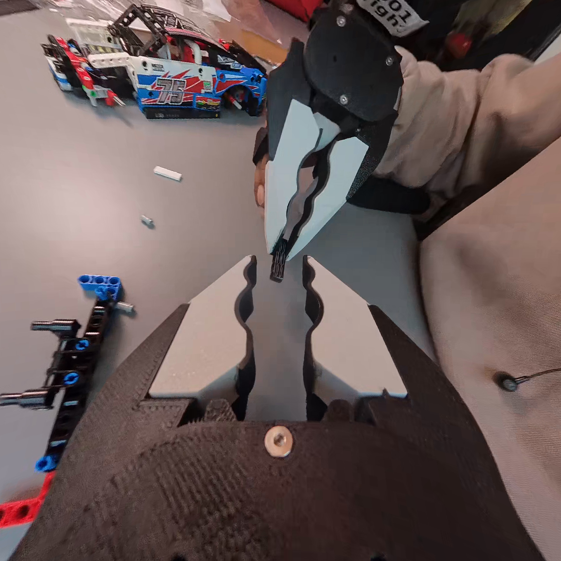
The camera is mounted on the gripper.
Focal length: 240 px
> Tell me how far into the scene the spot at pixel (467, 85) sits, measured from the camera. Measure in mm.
About 268 mm from the camera.
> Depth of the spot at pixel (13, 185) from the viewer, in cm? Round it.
18 cm.
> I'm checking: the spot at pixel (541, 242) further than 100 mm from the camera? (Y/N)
Y
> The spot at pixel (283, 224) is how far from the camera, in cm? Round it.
It's roughly 17 cm from the lens.
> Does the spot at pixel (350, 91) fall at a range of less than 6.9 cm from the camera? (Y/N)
N
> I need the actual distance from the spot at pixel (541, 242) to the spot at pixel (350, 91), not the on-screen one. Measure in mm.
Close to 180 mm.
